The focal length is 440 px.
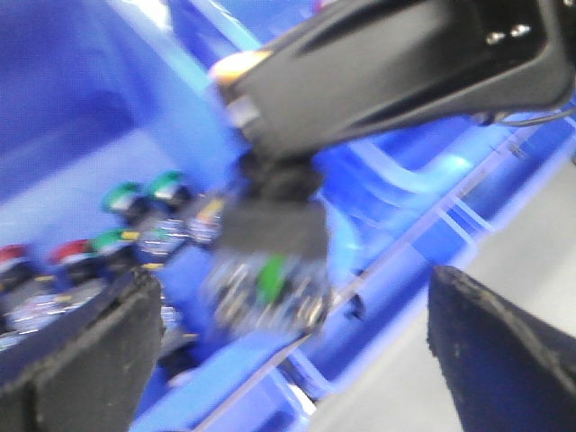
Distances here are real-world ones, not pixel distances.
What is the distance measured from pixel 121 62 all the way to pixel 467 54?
1.146ft

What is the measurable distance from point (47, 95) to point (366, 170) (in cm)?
31.1

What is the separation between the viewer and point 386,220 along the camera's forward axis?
0.35 metres

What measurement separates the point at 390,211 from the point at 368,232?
0.04 meters

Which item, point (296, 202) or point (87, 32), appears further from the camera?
point (87, 32)

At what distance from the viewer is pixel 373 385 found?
1055 mm

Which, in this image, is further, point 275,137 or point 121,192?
point 121,192

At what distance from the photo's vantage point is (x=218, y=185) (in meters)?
0.39

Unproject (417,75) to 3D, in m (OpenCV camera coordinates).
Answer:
(0.031, -0.029, 0.108)

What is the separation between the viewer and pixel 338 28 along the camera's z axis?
114 millimetres

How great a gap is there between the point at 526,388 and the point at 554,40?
0.08m

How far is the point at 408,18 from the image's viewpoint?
0.11 meters

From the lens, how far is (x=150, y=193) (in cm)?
40.9

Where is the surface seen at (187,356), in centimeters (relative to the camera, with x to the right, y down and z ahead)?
(-8.0, 12.7, 35.1)

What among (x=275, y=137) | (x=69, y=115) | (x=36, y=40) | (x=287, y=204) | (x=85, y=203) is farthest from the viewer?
(x=69, y=115)

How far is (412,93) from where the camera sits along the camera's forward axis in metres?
0.11

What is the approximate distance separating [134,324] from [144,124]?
0.39m

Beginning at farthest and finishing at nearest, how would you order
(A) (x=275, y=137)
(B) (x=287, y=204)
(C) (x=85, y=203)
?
(C) (x=85, y=203)
(B) (x=287, y=204)
(A) (x=275, y=137)

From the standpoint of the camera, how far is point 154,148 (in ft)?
1.50

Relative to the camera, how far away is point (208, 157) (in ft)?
1.18

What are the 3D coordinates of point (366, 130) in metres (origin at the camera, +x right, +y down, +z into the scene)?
(0.024, -0.020, 0.135)

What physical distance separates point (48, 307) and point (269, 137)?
0.30 metres

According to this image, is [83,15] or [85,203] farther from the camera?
[85,203]
